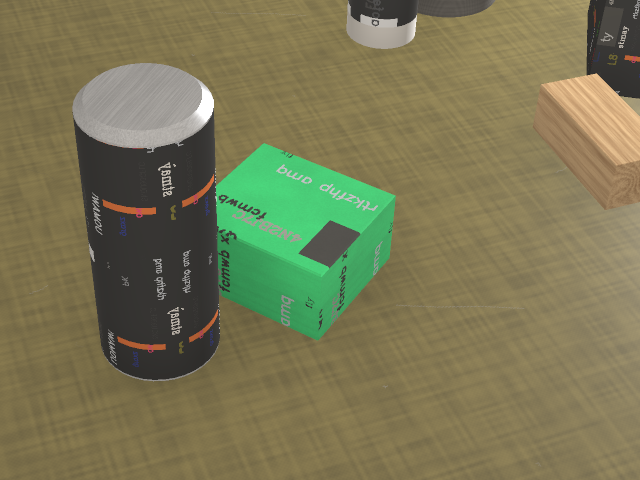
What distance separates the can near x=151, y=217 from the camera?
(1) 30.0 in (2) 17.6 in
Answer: 2
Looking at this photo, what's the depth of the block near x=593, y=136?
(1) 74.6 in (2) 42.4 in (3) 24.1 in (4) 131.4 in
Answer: 3
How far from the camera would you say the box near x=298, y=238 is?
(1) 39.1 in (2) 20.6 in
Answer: 2
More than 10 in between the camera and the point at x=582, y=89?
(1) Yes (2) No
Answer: 1
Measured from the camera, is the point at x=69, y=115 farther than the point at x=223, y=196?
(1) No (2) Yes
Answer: 2
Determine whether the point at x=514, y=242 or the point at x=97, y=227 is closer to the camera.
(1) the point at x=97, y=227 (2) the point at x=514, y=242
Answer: 1
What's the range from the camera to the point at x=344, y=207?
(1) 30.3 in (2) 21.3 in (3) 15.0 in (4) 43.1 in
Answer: 2
